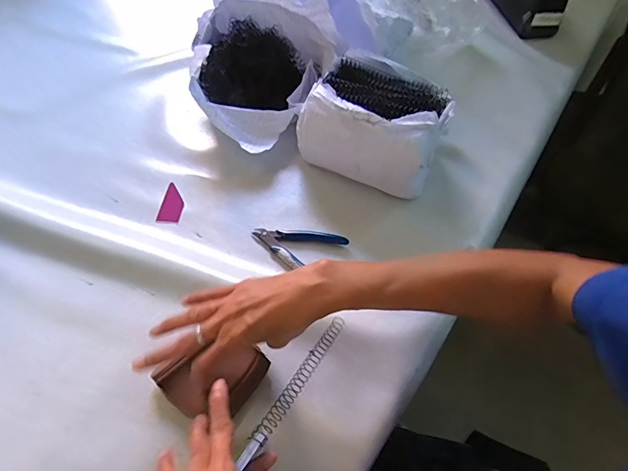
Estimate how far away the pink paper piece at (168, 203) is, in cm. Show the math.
Edge pixels: (173, 182), (159, 223)
Physical size ≈ 5.7 cm
Apparent size = √((173 − 159)² + (223 − 182)²) = 43 px
Focal length ≈ 410 px
Distance = focal length × physical size / apparent size = 410 × 5.7 / 43 = 54.3 cm
